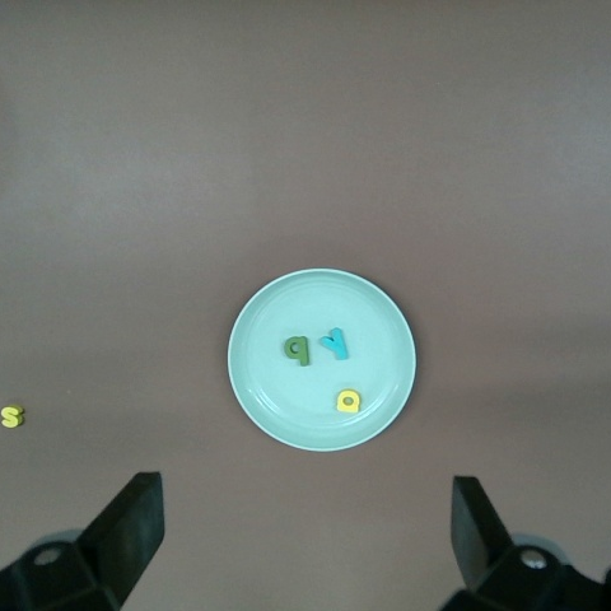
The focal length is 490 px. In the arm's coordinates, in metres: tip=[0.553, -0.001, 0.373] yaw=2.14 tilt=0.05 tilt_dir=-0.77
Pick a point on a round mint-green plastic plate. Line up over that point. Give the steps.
Round mint-green plastic plate: pixel (285, 395)
Spot straight below the gripper: (346, 319)
Gap right in the picture ≈ -0.069 m
Gap up in the picture ≈ -0.085 m
Picture right, in the arm's axes = (cos(yaw), sin(yaw)) = (cos(2.14), sin(2.14)) = (-0.539, 0.842)
Picture up, in the arm's axes = (-sin(yaw), cos(yaw)) = (-0.842, -0.539)
Move = gap right · picture right + gap up · picture up = -0.069 · (-0.539, 0.842) + (-0.085) · (-0.842, -0.539) = (0.109, -0.012) m
Goal = tip + move = (0.553, -0.001) + (0.109, -0.012) = (0.662, -0.013) m
Distance to move = √(0.109² + (-0.012)²) = 0.110 m
Already lined up (within 0.02 m)? 0.110 ≥ 0.02, so no
